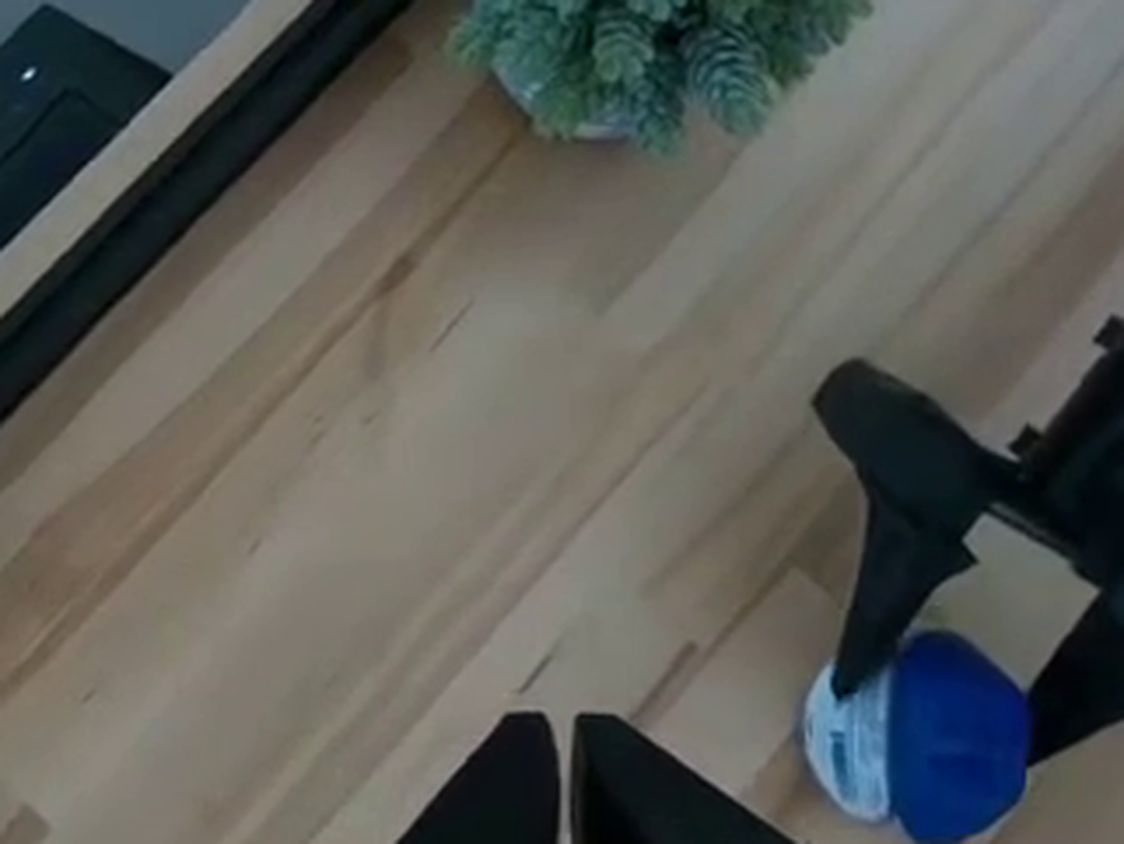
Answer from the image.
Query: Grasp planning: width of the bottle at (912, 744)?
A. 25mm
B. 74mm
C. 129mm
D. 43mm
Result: B
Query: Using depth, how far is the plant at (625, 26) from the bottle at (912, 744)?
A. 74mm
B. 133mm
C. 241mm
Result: C
